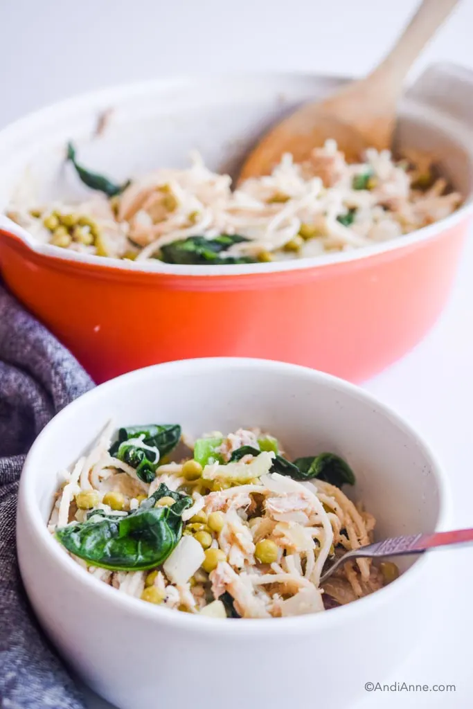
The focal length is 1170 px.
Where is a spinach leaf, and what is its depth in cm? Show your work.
Position in the image: (128, 534)
Edges: (67, 550), (190, 505)
Span in the image = sqrt((190 - 67)^2 + (550 - 505)^2) = 131 px
Real span ≈ 4.6 cm
Depth = focal length * real span / span in the image = 1170 * 4.6 / 131 = 41.1 cm
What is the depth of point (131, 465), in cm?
45.3
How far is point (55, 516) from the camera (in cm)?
42.7
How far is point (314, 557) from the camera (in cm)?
42.1
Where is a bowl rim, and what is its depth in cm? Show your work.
Position in the image: (194, 620)
Edges: (21, 499), (449, 517)
Span in the image = sqrt((449 - 21)^2 + (517 - 499)^2) = 428 px
Real span ≈ 14.0 cm
Depth = focal length * real span / span in the image = 1170 * 14.0 / 428 = 38.3 cm
